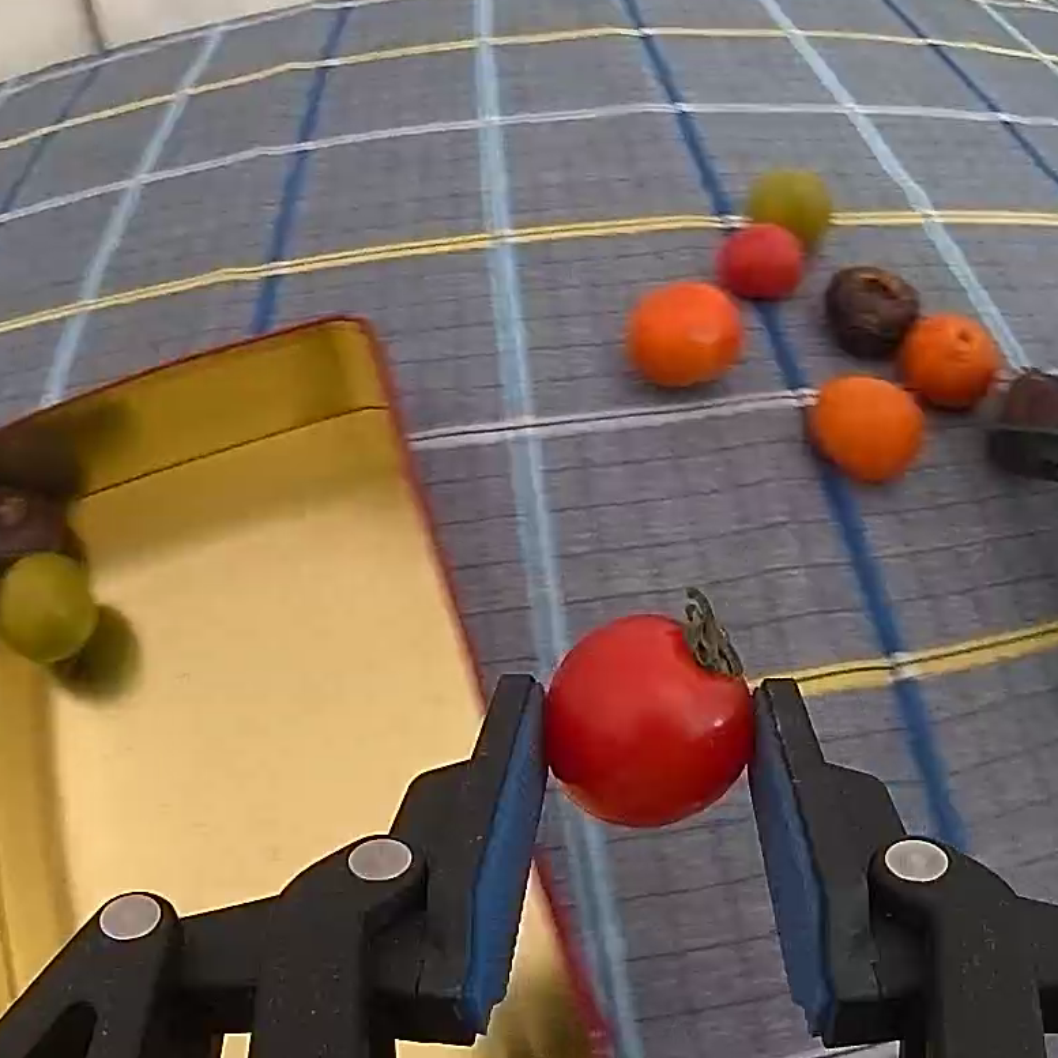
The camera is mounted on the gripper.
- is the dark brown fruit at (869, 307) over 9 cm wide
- No
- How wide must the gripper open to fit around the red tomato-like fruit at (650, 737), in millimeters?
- About 31 mm
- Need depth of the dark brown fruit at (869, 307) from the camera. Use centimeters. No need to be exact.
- About 31 cm
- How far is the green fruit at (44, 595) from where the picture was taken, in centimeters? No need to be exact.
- About 21 cm
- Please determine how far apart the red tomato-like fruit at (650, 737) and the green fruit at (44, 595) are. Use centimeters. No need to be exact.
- About 21 cm
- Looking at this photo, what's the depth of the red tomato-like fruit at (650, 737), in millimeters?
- About 111 mm
